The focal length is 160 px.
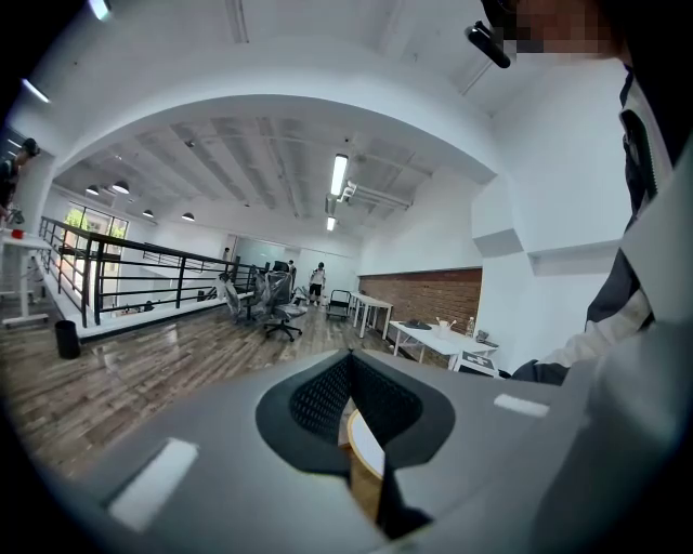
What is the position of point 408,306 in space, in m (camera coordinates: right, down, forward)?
(1.042, 0.607, 2.722)

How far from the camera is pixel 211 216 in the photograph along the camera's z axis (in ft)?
14.249

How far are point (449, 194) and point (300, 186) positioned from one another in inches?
149.30

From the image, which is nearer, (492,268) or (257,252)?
(492,268)

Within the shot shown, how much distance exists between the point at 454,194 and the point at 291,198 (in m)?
4.399

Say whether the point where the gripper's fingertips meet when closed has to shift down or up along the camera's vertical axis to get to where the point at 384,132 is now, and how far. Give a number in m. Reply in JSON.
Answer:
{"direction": "up", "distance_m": 1.041}

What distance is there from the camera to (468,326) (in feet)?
3.924

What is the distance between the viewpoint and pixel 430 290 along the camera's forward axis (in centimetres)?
222.0

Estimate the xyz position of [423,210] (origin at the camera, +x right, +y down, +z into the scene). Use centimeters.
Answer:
(124.5, -102.7, 248.9)

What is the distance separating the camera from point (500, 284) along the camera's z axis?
40.58 inches

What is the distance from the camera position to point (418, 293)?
2.495 metres

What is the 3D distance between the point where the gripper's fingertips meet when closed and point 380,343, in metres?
3.244

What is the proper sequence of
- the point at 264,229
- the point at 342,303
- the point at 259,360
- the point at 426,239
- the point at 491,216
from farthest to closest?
the point at 264,229
the point at 342,303
the point at 426,239
the point at 259,360
the point at 491,216

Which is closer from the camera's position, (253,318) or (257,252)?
(253,318)

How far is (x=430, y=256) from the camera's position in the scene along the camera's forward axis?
7.048 ft

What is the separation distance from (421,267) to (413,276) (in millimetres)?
469

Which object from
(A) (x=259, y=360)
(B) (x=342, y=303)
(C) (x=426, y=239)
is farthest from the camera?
(B) (x=342, y=303)

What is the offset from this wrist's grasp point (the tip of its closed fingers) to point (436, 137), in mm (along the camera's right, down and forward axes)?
(599, -982, 748)

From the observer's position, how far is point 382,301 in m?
3.882

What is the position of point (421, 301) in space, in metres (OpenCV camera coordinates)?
(1.123, 0.454, 2.381)

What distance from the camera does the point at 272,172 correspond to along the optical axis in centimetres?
366.5

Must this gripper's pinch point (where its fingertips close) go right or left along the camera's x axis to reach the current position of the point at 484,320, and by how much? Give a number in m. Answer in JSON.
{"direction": "right", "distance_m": 1.128}

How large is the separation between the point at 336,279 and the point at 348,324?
6.264 feet

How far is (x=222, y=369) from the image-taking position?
1194mm

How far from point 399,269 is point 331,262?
297.8 cm

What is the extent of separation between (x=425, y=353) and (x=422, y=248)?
1542 millimetres

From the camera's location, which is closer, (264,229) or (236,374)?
(236,374)
